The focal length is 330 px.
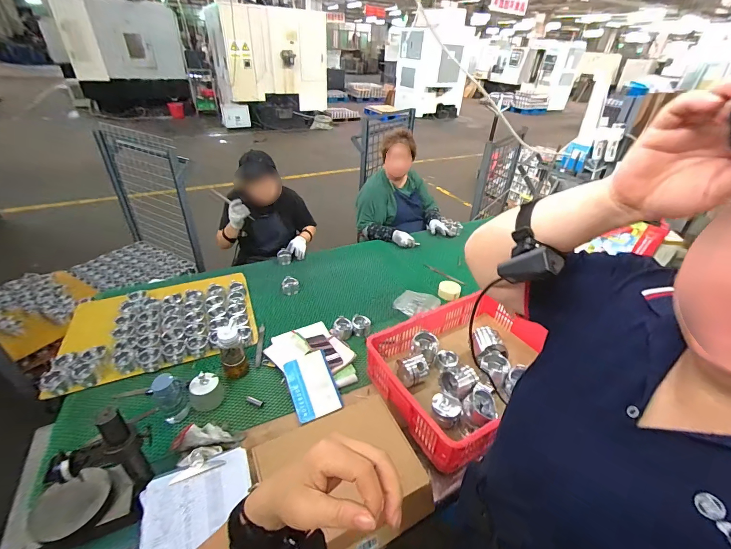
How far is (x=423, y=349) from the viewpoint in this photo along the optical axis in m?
1.133

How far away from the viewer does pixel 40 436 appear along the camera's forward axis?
0.955m

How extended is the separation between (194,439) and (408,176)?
1.722 m

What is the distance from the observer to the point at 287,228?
1.803 metres

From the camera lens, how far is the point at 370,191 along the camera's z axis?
1.955 metres

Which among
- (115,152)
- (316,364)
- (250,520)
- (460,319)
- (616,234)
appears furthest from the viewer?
(115,152)

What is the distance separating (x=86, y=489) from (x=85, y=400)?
0.355m

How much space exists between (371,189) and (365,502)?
181.8 cm

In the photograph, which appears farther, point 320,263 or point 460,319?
point 320,263

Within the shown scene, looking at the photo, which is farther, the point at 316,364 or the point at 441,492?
the point at 316,364

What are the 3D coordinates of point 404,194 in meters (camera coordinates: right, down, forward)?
(0.237, -0.492, 2.038)

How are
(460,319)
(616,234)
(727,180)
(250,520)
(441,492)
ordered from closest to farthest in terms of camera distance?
(727,180), (250,520), (441,492), (460,319), (616,234)

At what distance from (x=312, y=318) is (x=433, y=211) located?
3.746 ft

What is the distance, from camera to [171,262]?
2165 mm

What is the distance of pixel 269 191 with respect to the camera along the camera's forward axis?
1699 millimetres

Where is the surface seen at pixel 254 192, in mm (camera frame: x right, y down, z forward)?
(-545, -403, 1635)

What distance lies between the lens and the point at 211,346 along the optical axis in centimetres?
117.7

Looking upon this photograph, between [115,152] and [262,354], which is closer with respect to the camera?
[262,354]

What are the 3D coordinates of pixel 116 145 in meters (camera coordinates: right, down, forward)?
(-1.537, -0.792, 2.052)

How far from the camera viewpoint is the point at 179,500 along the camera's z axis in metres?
0.743

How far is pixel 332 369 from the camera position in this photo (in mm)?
1087

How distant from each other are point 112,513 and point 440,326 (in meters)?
1.023

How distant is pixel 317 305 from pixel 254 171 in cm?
71.4
